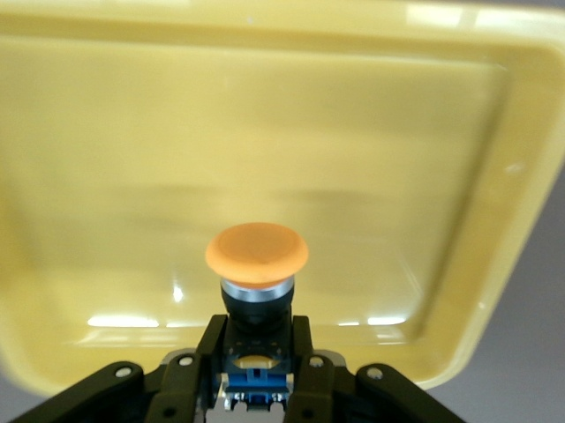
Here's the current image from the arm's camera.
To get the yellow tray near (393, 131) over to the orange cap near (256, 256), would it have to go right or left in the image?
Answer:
Left
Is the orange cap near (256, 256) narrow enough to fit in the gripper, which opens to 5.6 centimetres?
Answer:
Yes
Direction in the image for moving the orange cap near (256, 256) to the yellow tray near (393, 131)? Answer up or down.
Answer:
Up
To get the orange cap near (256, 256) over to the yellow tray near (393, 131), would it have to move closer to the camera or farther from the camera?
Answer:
Farther
